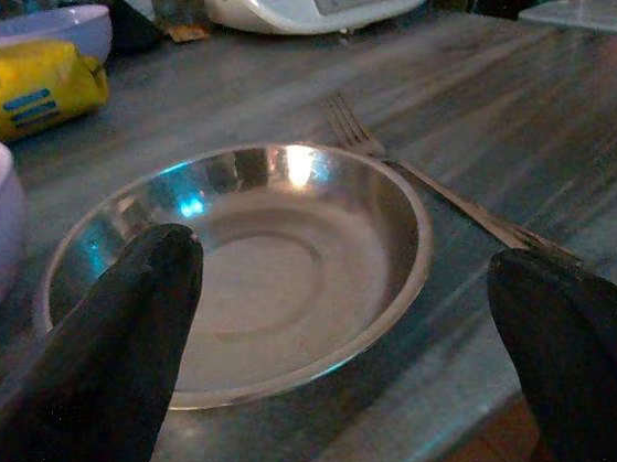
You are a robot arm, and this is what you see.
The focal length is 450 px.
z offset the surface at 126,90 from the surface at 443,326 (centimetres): 26.4
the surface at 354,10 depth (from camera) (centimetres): 47.1
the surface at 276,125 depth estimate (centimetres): 33.0
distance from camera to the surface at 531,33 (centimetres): 44.0
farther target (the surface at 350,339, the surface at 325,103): surface at 325,103
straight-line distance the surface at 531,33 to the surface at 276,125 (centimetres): 29.3
